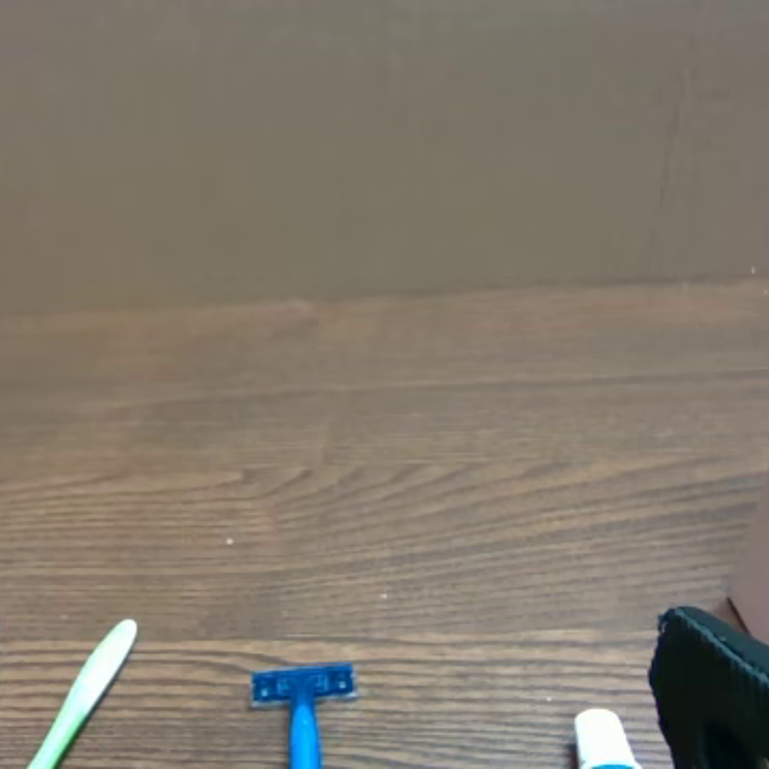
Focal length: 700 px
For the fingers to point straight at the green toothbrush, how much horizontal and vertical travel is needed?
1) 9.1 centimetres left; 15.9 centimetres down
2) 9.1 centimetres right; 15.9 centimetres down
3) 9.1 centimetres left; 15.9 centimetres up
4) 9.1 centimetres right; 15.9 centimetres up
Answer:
1
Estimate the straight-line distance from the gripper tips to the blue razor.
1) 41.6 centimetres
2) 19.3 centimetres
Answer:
2
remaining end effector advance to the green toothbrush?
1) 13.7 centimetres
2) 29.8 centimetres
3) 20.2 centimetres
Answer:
1
